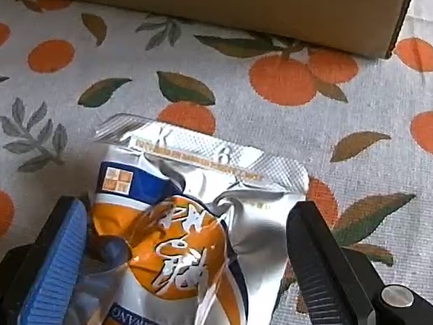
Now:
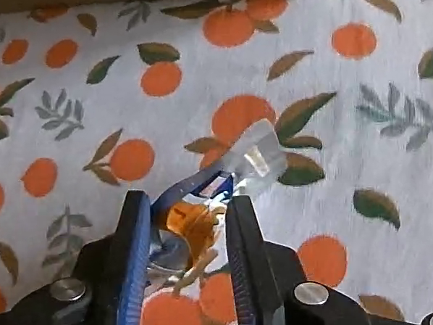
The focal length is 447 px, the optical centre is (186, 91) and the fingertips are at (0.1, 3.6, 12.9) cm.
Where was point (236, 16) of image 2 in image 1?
[294, 68]
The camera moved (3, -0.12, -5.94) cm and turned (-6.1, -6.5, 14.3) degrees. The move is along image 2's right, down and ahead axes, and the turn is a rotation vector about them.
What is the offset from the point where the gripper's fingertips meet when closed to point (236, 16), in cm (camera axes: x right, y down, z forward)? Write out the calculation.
Match in image 1: (294, 68)
Lens distortion: small
With the camera's turn undone = (294, 68) rotated by (6.1, 6.5, -14.3) degrees = (335, -15)
Parallax in x = 335 - 236 = 99 px
Pixels from centre = 335 - 186 = 149 px
Depth = (focal length * move right - pixels from centre * move ahead) / parallax = (447 * 3 - 149 * (-5.94)) / 99 = (1341 - (-885.06)) / 99 = 2226.06 / 99 = 22.5 cm
Right of the camera = (x - centre x) * depth / focal length = (236 - 186) * 22.5 / 447 = 2.5 cm
Down from the camera = (y - centre y) * depth / focal length = (16 - 91) * 22.5 / 447 = -3.8 cm
From the fingertips = (right, down, depth) - fingertips = (2.5, -3.8, 22.5) - (0.1, 3.6, 12.9) = (2.4, -7.4, 9.6) cm
Between the fingers? no
